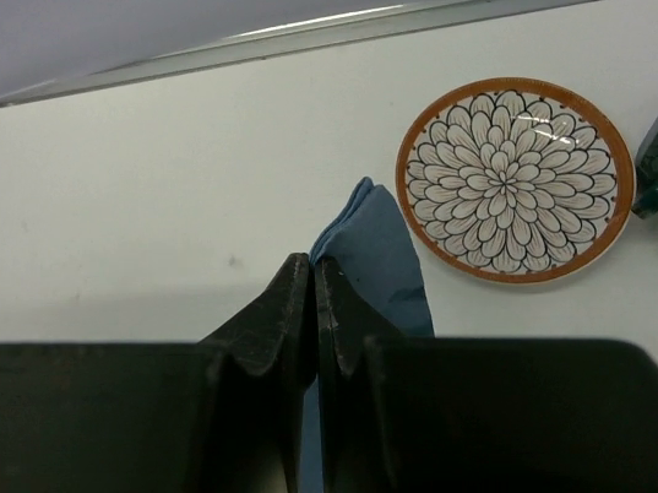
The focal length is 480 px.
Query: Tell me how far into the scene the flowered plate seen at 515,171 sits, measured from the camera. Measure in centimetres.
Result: 46.5 cm.
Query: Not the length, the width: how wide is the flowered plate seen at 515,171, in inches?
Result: 7.9 in.
